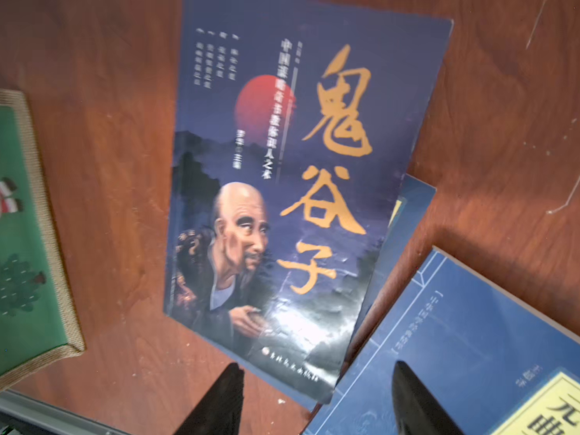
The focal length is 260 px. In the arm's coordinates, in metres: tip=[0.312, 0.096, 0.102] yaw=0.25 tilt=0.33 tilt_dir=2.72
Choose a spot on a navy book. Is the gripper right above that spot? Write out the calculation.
Navy book: pixel (306, 83)
Where the gripper would land: (355, 290)
Offset right in the picture ≈ -0.028 m
Offset up in the picture ≈ 0.107 m
Picture right, in the arm's axes = (cos(yaw), sin(yaw)) = (cos(0.25), sin(0.25)) = (0.969, 0.247)
Picture up, in the arm's axes = (-sin(yaw), cos(yaw)) = (-0.247, 0.969)
Move = offset right · picture right + offset up · picture up = -0.028 · (0.969, 0.247) + 0.107 · (-0.247, 0.969) = (-0.054, 0.097) m
Goal = tip + move = (0.312, 0.096) + (-0.054, 0.097) = (0.258, 0.193) m
Length of the move = √((-0.054)² + 0.097²) = 0.111 m
Lined up (within 0.02 m)? 0.111 ≥ 0.02, so no
